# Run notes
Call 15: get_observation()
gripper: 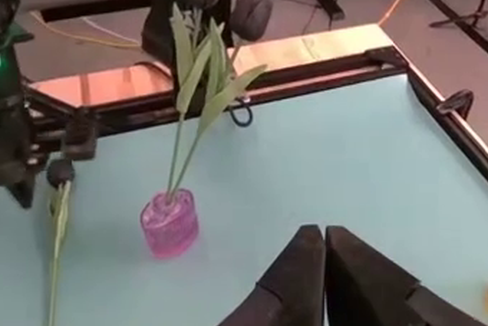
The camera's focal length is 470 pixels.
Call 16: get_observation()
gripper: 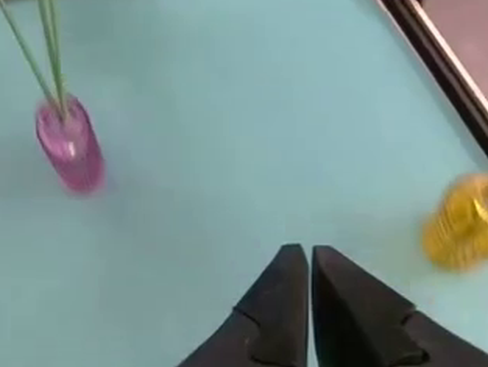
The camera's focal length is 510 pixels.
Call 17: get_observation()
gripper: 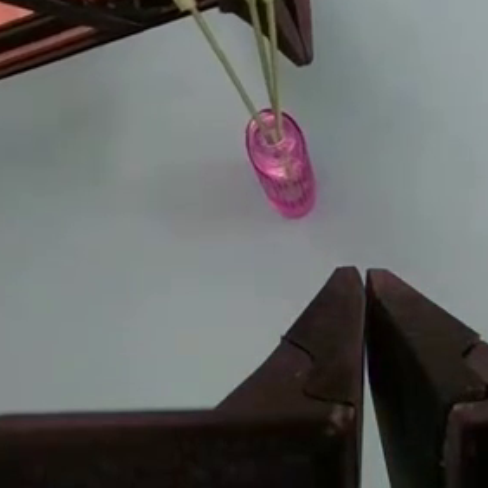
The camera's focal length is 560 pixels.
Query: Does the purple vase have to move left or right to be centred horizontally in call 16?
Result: Right
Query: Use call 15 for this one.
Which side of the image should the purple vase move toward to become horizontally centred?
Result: Right
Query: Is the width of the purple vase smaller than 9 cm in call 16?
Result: Yep
